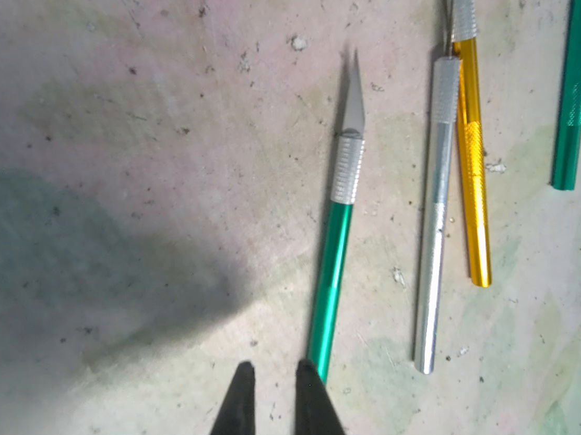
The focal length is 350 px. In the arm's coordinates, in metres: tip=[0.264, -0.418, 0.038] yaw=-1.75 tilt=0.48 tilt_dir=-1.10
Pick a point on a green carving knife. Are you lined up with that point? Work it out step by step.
Green carving knife: pixel (353, 121)
Going straight down, the gripper lands at: (252, 324)
Error right in the image ≈ 0.034 m
Error up in the image ≈ 0.059 m
Image right, in the arm's axes = (cos(yaw), sin(yaw)) = (cos(-1.75), sin(-1.75)) = (-0.178, -0.984)
Image up, in the arm's axes = (-sin(yaw), cos(yaw)) = (0.984, -0.178)
Move = error right × image right + error up × image up = 0.034 × (-0.178, -0.984) + 0.059 × (0.984, -0.178) = (0.052, -0.044) m
Goal = tip + move = (0.264, -0.418) + (0.052, -0.044) = (0.316, -0.462) m
Length of the move = √(0.052² + (-0.044)²) = 0.068 m
Lined up (within 0.02 m)? 0.068 ≥ 0.02, so no
